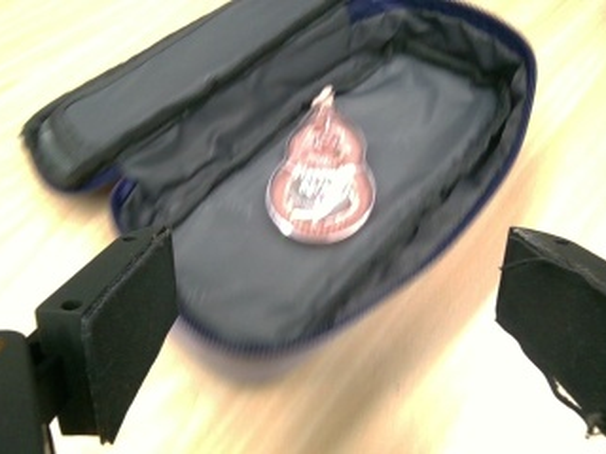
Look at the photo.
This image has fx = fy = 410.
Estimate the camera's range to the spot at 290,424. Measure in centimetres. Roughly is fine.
17

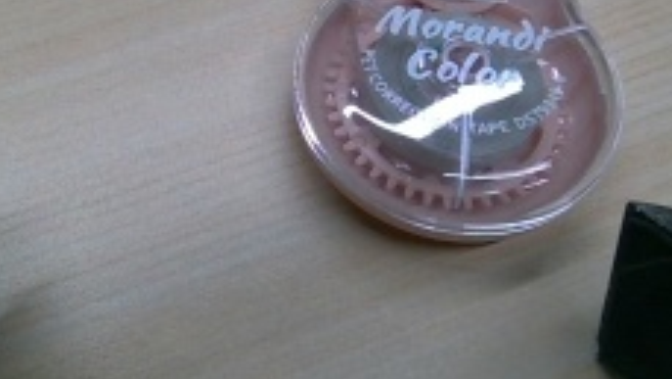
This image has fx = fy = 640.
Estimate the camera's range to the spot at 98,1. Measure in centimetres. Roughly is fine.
12

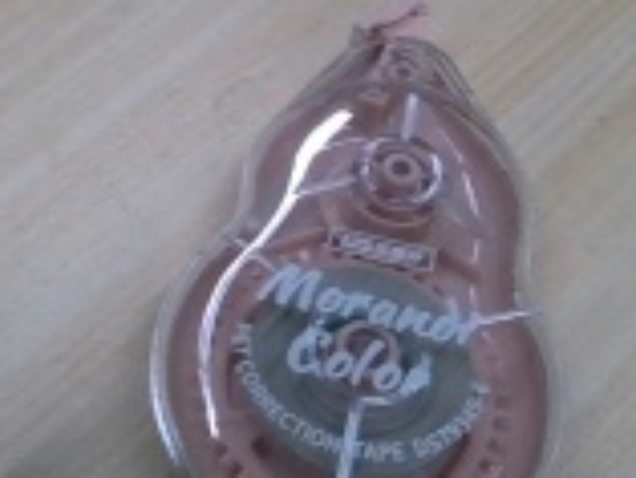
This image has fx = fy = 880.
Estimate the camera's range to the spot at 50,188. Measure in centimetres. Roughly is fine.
13

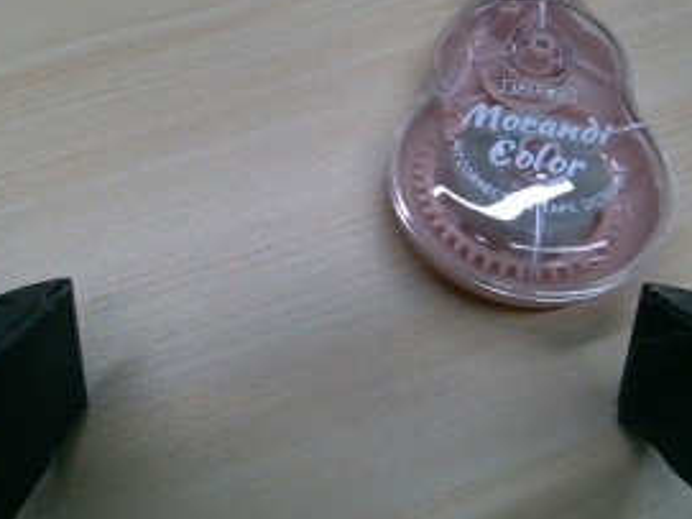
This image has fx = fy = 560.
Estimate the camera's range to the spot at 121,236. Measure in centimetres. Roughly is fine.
11

